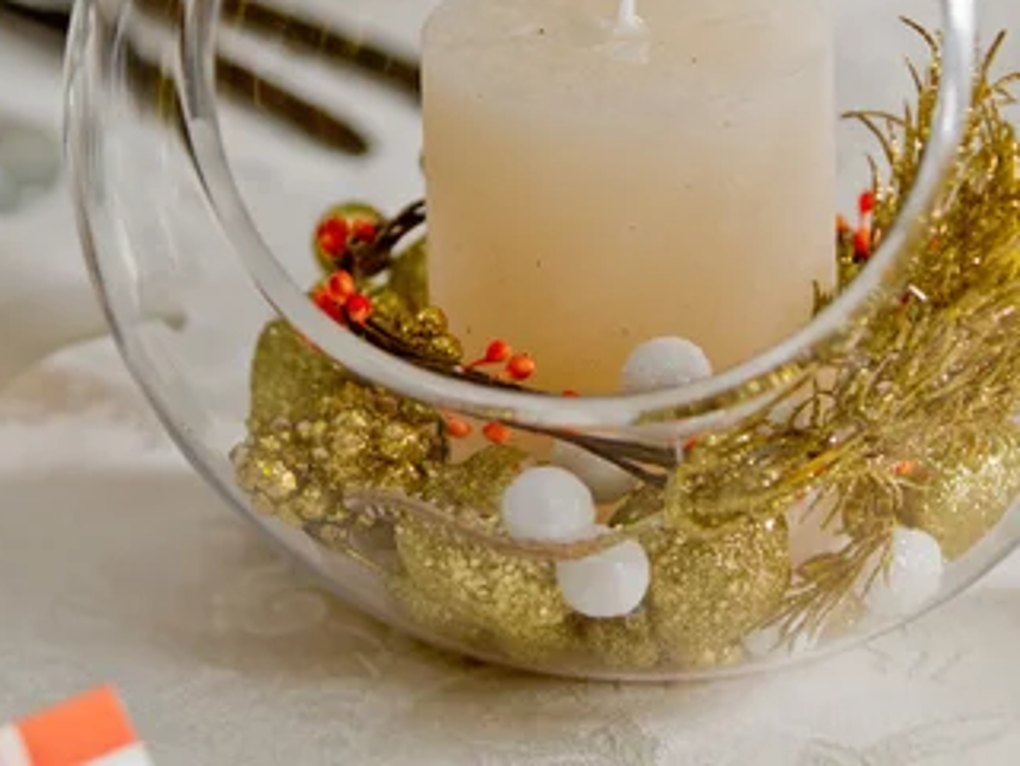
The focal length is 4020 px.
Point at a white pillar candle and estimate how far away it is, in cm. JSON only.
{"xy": [627, 163], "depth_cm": 69.8}
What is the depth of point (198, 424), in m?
0.715
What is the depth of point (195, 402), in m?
0.716
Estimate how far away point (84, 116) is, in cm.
71.8
